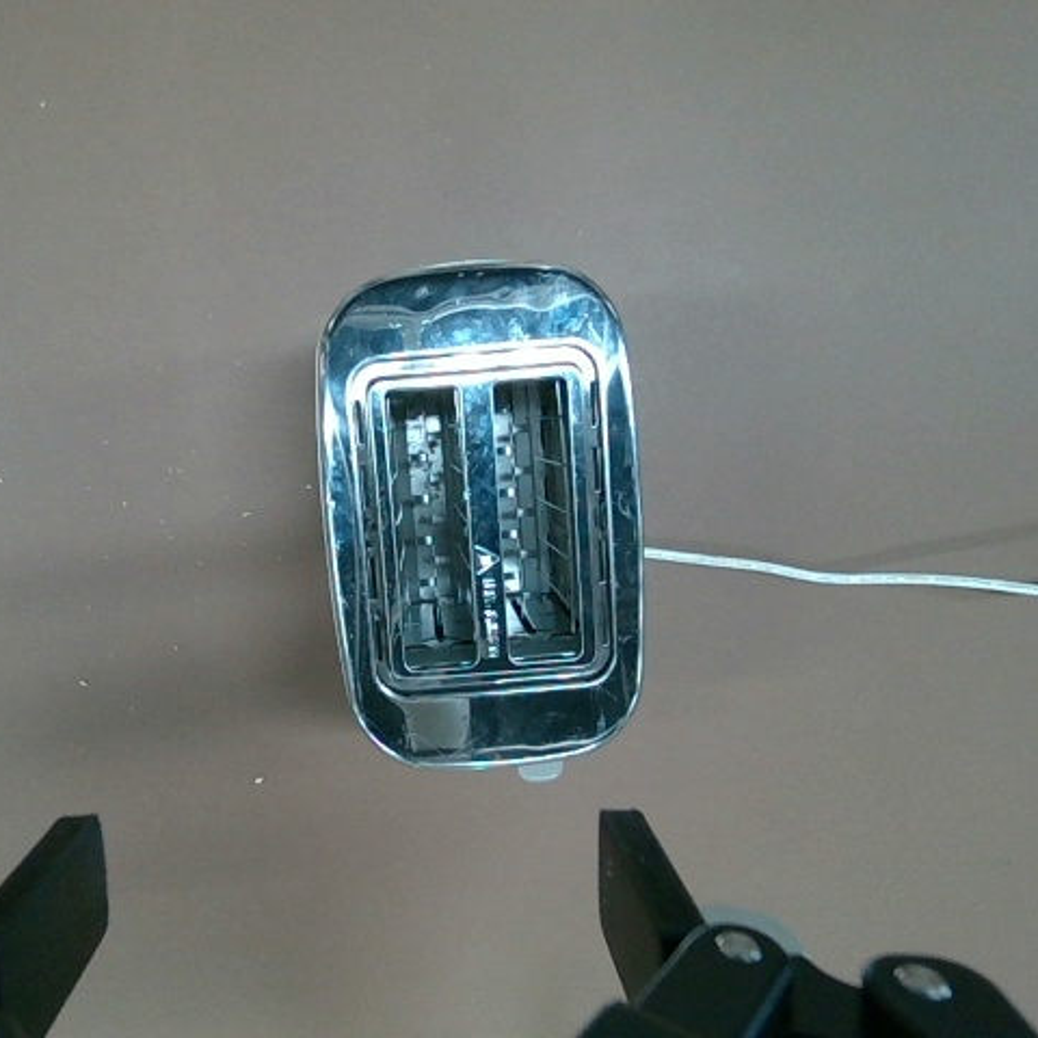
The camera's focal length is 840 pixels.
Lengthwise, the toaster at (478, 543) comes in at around 246 millimeters.
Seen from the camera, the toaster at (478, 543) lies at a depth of 414 millimeters.
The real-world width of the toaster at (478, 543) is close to 154 millimeters.
